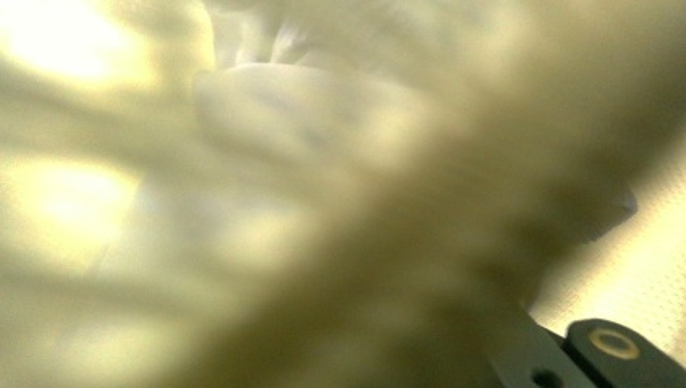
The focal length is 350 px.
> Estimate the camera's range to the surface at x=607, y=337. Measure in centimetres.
5.5 cm
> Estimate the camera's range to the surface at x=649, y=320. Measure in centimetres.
10.7 cm
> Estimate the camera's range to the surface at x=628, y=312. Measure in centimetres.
11.1 cm
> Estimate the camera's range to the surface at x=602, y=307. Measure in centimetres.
11.4 cm
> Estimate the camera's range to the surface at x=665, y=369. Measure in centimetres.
4.9 cm
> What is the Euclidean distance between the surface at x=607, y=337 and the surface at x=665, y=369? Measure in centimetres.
0.7 cm
